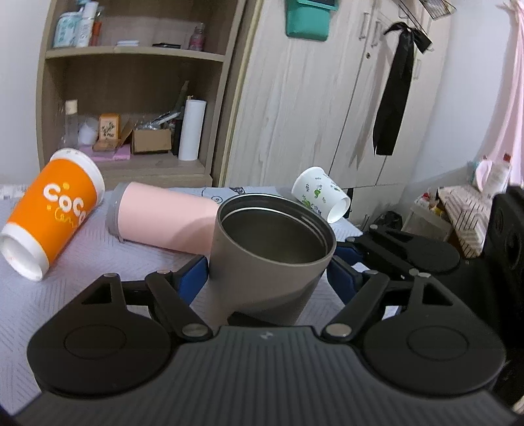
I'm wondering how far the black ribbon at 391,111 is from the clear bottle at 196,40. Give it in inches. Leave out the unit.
27.0
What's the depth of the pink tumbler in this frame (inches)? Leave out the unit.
8.5
